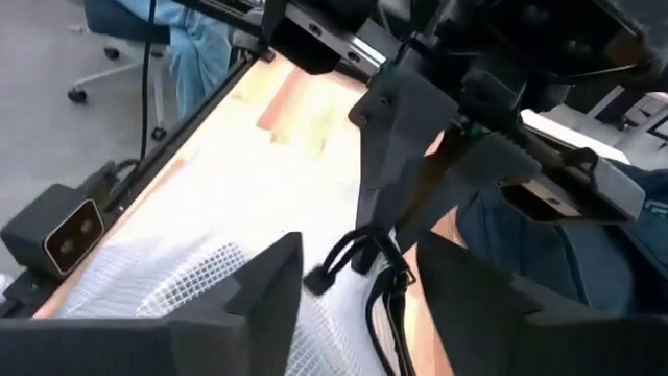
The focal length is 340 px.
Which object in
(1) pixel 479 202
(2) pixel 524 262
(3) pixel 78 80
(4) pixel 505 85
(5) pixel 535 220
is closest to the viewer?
(4) pixel 505 85

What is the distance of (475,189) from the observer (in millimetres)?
143

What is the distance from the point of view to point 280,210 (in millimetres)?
343

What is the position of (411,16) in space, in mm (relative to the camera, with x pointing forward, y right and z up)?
(934, 222, 478)

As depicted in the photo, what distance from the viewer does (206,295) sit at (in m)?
0.064

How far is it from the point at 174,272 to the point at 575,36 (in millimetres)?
277

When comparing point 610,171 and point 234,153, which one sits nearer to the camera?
point 610,171

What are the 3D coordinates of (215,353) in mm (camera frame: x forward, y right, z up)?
(44, -15, -21)

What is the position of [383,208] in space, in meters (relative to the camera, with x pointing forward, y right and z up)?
(0.137, 0.021, -0.008)

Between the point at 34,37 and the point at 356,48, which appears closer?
the point at 356,48

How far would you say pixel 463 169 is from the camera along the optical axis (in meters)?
0.140

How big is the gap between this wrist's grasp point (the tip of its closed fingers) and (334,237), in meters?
0.236

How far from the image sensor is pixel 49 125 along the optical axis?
4.582 feet

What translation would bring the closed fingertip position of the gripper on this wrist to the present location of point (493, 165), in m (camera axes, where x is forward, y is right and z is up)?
(0.028, 0.055, 0.028)

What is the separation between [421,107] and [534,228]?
301mm

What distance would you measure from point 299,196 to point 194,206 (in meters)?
0.104

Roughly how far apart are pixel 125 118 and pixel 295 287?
177.9 centimetres

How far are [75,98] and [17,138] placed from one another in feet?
0.986

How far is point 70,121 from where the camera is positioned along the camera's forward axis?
1.447 metres

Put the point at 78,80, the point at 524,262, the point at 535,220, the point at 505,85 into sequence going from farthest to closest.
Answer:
the point at 78,80
the point at 524,262
the point at 535,220
the point at 505,85

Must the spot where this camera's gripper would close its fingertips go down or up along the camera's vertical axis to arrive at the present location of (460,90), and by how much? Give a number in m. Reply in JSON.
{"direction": "up", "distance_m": 0.058}

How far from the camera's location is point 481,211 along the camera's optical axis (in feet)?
1.315

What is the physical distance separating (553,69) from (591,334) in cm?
11.6

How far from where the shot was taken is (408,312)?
1.032ft

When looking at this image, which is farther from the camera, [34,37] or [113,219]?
[34,37]

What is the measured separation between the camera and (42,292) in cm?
22.9

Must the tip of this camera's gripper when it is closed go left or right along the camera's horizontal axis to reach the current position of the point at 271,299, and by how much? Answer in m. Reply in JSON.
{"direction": "left", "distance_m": 0.022}
